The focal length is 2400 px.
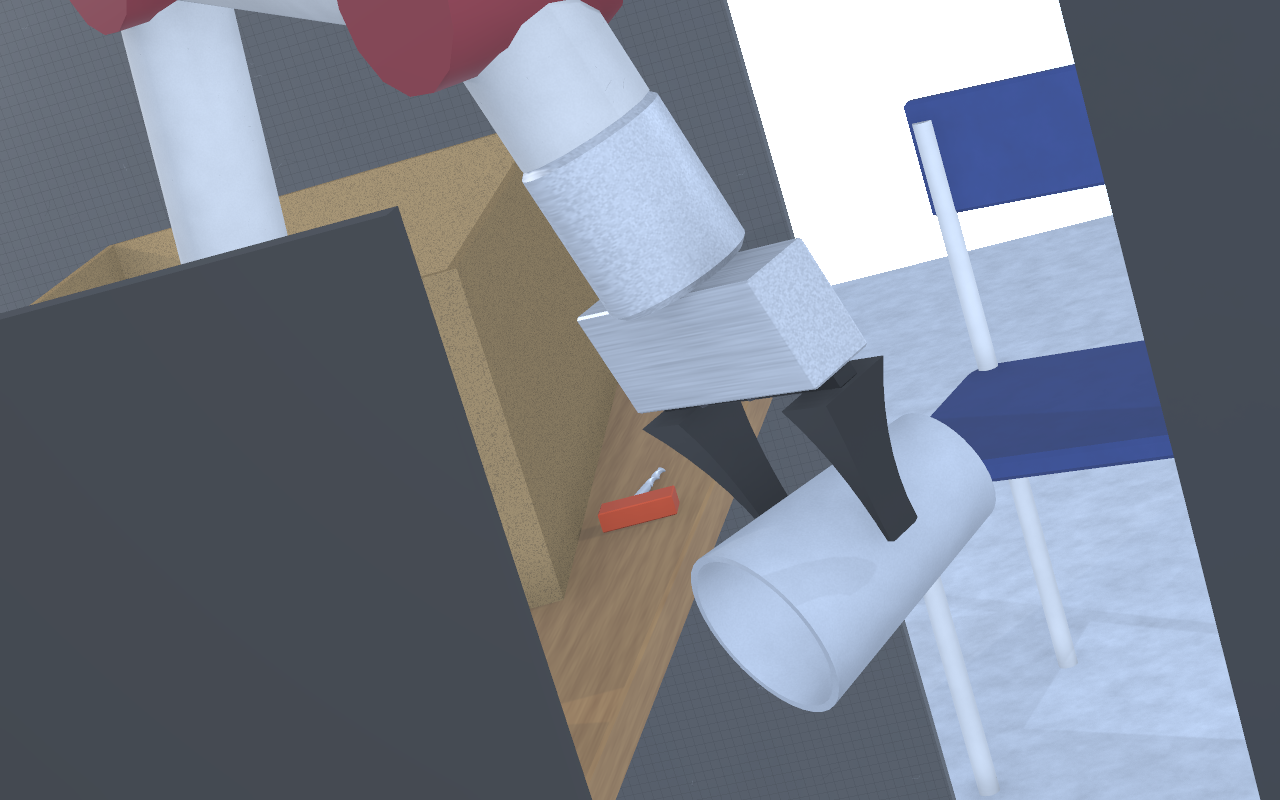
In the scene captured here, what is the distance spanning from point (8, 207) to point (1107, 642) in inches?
73.31

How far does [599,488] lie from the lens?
1.713m

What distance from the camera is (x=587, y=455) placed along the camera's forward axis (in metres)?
1.741

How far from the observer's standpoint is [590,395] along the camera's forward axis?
183.4 centimetres

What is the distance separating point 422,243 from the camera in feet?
6.722

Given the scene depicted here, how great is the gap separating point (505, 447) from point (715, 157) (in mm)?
705

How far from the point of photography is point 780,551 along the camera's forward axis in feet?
2.871

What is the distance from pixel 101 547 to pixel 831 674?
41.4cm

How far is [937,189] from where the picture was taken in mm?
3274

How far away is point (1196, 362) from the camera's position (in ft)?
8.735

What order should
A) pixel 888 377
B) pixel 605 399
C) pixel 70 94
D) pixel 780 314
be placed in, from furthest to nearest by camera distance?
pixel 888 377 → pixel 70 94 → pixel 605 399 → pixel 780 314

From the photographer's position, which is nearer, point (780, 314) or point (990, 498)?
point (780, 314)

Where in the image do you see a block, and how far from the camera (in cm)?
(638, 509), 159.9 cm

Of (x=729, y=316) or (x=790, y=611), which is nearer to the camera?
(x=729, y=316)

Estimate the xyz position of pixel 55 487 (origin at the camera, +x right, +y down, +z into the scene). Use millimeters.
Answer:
(-281, 42, 1151)

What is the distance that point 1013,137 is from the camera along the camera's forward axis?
10.550 ft

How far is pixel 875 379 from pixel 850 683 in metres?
0.118

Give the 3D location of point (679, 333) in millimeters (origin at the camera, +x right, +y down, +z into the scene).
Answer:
(15, -25, 884)
